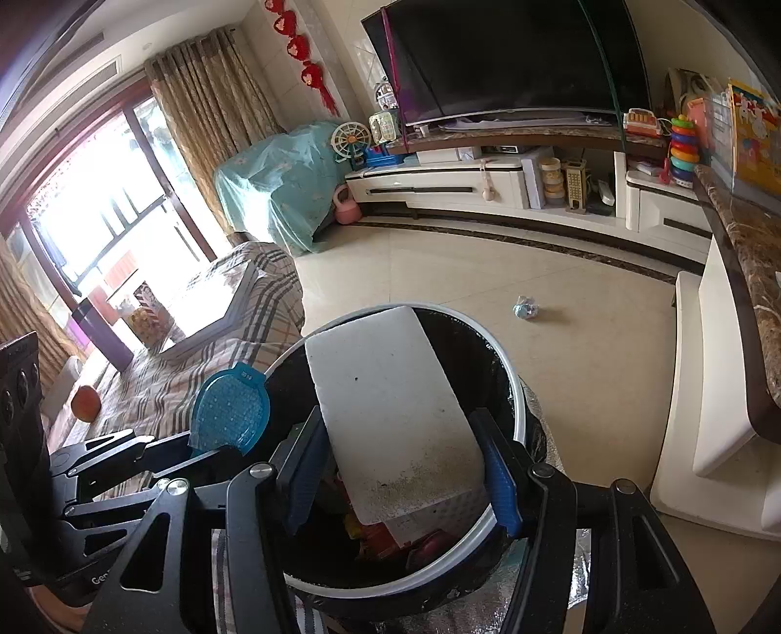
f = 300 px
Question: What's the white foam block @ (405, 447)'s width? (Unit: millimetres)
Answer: about 47 millimeters

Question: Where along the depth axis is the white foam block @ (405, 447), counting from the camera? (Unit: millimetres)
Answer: about 94 millimeters

